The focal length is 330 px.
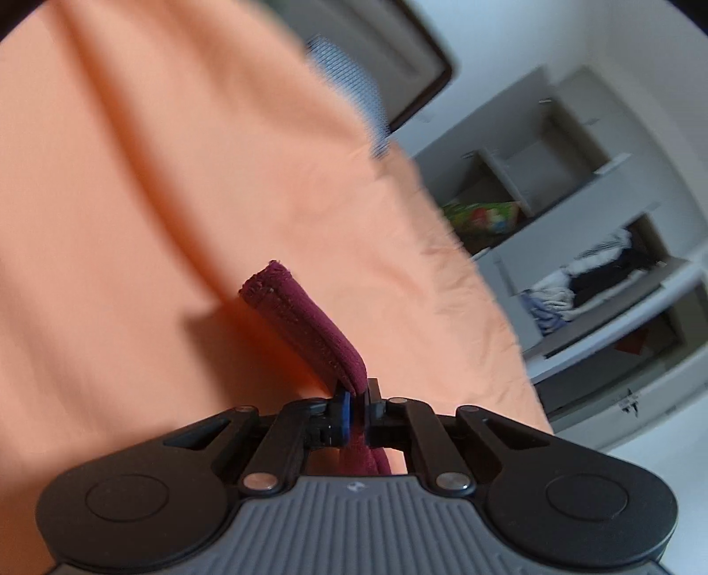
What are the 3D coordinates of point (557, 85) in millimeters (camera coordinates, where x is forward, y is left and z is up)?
(2026, -1798, 1931)

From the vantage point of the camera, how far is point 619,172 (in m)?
1.82

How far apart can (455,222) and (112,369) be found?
9.834ft

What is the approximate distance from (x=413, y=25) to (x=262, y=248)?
61.43 inches

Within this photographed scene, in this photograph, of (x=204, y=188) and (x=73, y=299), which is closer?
(x=73, y=299)

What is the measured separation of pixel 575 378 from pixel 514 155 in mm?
2513

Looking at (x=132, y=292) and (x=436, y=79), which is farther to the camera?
(x=436, y=79)

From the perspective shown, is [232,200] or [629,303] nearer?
[232,200]

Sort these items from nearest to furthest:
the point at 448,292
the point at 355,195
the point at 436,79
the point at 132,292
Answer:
the point at 132,292 → the point at 355,195 → the point at 448,292 → the point at 436,79

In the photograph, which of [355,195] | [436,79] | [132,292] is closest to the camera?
[132,292]

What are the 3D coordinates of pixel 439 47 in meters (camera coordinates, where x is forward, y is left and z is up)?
(1.265, -0.432, 1.300)

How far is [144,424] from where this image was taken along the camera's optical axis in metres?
0.10

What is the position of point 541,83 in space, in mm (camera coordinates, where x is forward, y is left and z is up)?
(1982, -1572, 1843)

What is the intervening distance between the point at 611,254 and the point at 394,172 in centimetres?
213.3

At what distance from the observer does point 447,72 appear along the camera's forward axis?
1.42 meters

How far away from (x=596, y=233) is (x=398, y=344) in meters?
2.57

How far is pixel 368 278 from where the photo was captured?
309 mm

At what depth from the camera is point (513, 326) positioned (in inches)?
94.92

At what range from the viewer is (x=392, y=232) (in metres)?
0.40

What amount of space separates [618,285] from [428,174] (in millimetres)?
1902

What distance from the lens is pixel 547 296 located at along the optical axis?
2289mm

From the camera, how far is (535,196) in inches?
108.17

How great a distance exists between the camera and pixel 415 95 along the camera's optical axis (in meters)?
1.50
